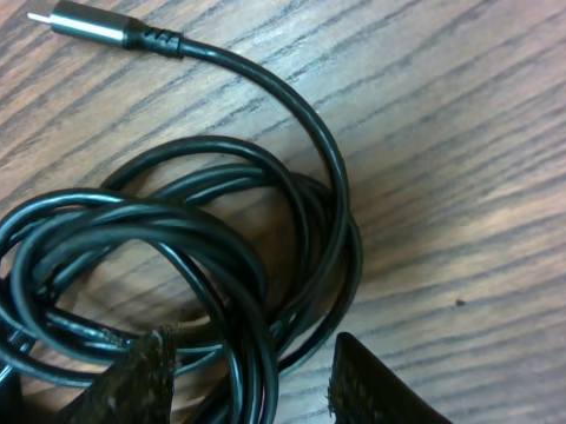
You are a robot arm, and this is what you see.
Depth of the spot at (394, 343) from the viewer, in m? Maybe 0.123 meters.
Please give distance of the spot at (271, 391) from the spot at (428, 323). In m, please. 0.052 meters
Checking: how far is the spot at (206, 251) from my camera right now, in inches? Close to 4.0 inches.
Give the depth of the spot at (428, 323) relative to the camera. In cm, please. Close to 12.1 centimeters.
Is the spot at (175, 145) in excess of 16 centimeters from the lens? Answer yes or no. no
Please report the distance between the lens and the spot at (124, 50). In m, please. Approximately 0.116 meters.
